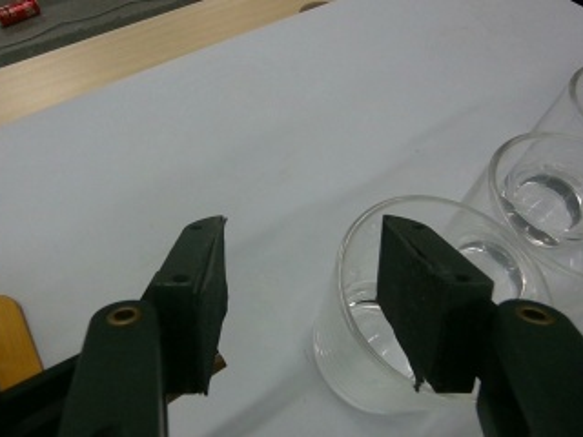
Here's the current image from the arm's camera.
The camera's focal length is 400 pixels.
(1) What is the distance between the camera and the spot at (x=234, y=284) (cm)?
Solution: 22
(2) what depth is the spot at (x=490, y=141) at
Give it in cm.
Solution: 29
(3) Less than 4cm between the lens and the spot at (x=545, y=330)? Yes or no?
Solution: No
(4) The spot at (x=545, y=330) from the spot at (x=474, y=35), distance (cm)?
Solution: 37
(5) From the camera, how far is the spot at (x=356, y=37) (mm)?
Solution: 346
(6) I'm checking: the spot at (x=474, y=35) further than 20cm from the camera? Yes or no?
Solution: Yes
